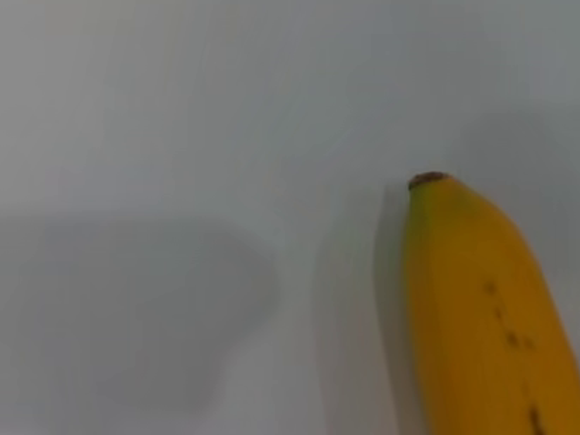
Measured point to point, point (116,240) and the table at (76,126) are thirty-three millimetres apart.
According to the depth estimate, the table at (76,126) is two hundred twenty-four millimetres from the camera.
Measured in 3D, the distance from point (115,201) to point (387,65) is eighty-five millimetres.
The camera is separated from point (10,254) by two hundred eleven millimetres.
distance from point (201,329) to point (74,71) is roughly seventy-seven millimetres
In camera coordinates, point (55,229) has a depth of two hundred fifteen millimetres.
